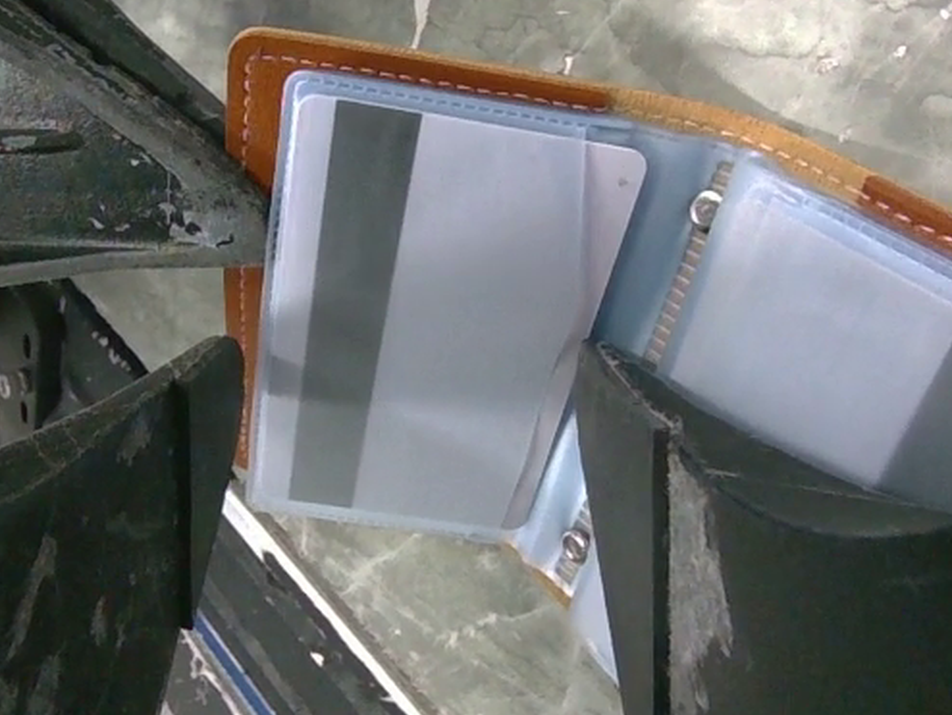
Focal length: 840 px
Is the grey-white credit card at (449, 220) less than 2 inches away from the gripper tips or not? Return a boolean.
True

